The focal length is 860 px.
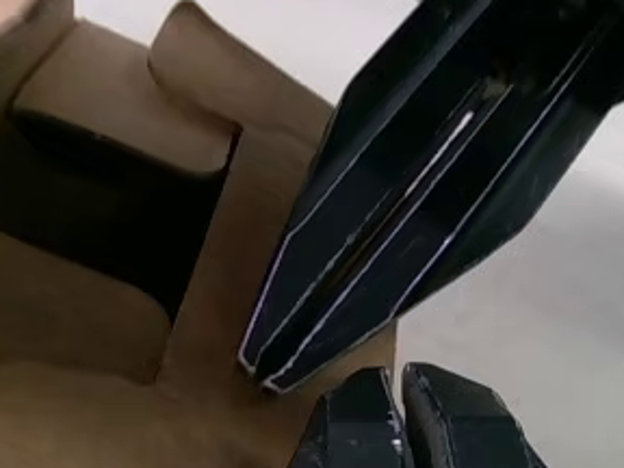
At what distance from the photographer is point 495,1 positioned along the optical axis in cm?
12.6

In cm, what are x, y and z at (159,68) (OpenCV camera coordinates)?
(-2.6, -2.8, 14.9)

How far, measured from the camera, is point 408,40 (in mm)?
126

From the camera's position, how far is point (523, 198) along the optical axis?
0.12 meters

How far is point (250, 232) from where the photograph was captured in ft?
0.43

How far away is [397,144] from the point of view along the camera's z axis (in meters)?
0.12

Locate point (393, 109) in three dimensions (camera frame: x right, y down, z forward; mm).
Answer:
(11, -17, 120)

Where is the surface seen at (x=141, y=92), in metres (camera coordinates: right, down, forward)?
(-0.029, -0.023, 0.147)

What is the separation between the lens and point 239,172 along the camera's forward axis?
0.14 m

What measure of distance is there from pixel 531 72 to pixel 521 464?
7.2 centimetres

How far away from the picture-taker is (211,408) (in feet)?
0.34

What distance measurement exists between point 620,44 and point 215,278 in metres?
0.07

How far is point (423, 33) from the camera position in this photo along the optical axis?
12.7cm

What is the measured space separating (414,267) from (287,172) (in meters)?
0.04

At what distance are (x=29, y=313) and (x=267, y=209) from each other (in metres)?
0.04

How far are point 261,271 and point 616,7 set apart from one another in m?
0.06

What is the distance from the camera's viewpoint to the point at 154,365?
4.26 inches
